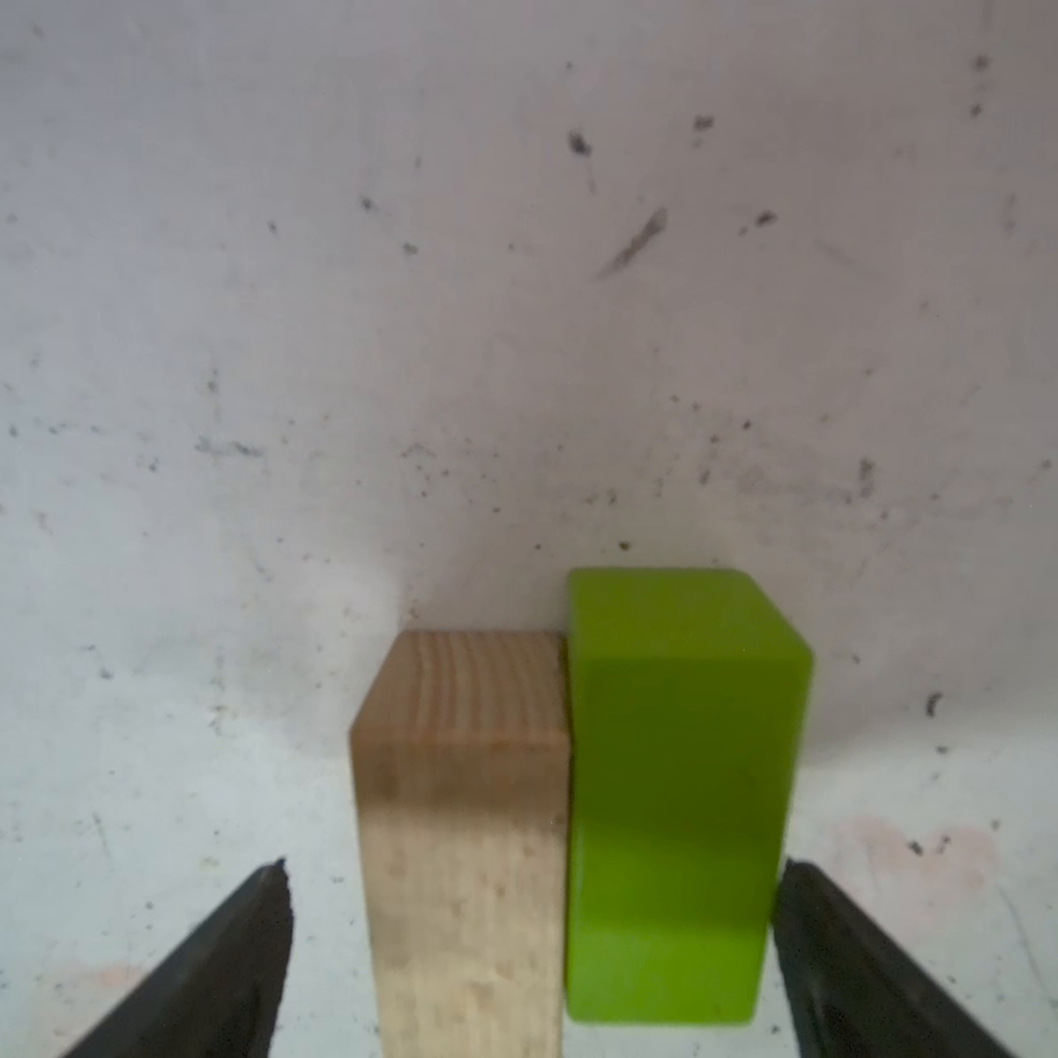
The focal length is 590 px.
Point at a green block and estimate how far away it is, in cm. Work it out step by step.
Position in the image: (689, 659)
Edge pixels: (572, 795), (789, 797)
Span in the image = √((789 - 572)² + (797 - 795)²) = 217 px
Physical span ≈ 2.9 cm
Distance from the camera = focal length × physical span / span in the image = 590 × 2.9 / 217 = 7.9 cm
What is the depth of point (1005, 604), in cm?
10.1
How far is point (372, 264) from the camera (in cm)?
8.6
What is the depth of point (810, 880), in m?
0.09
